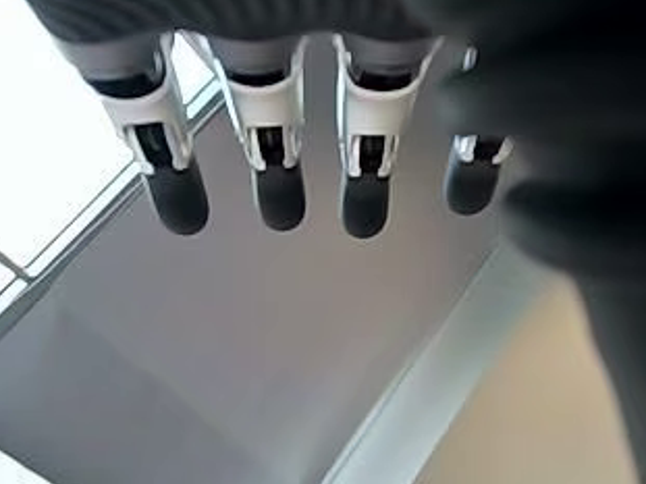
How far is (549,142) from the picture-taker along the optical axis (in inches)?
2.45

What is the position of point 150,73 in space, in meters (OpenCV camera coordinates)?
(-0.031, -0.030, 0.114)

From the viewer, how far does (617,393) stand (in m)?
0.070

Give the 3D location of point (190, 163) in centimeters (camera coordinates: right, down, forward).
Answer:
(-3.3, -1.9, 15.7)

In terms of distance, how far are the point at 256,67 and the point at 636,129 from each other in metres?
0.089

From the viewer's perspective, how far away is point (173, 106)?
0.138 m

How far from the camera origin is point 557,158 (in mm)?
63

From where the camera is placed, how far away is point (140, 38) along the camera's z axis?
0.314ft

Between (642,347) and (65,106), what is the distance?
1.943 m

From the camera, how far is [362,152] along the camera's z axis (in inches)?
6.76

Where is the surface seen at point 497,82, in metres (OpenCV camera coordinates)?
(0.017, -0.016, 0.064)

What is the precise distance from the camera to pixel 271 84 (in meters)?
0.141

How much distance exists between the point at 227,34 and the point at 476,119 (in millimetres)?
39

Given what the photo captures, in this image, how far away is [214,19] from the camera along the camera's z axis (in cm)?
8.7

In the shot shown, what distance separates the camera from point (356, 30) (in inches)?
3.53
